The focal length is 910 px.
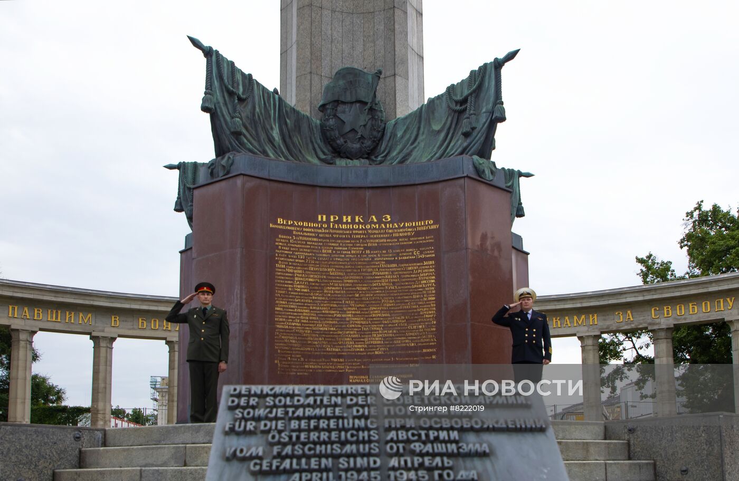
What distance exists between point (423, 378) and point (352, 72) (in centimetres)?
687

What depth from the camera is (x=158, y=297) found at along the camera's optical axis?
3841 centimetres

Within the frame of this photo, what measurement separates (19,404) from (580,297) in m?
22.9

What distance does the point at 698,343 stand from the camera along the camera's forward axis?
1697 inches

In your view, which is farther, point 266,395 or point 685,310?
point 685,310

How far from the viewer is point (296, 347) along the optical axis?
50.6 feet

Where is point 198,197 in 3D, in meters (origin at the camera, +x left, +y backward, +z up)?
(3.17, -16.84, 0.80)

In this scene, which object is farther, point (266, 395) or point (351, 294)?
point (351, 294)

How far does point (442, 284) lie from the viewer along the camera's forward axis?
51.9 ft

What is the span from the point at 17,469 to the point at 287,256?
224 inches

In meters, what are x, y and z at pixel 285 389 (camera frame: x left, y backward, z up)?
(0.98, -10.61, -1.74)

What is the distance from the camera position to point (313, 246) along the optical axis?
16172 mm

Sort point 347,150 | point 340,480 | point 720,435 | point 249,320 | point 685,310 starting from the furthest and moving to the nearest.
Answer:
point 685,310 > point 347,150 > point 249,320 > point 720,435 > point 340,480

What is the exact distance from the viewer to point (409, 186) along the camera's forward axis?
16.7m

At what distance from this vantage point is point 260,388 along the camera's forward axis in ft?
34.6

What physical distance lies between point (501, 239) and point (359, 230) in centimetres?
262

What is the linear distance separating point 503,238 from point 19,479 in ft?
29.8

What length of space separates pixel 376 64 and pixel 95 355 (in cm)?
2318

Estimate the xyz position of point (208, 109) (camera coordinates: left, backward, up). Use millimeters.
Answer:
(2963, -16734, 2401)

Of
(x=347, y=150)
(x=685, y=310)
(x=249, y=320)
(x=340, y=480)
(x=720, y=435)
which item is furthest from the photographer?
(x=685, y=310)

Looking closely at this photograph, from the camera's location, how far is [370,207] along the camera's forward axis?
1670cm

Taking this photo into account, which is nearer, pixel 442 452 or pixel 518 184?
pixel 442 452

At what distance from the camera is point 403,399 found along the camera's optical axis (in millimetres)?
10664
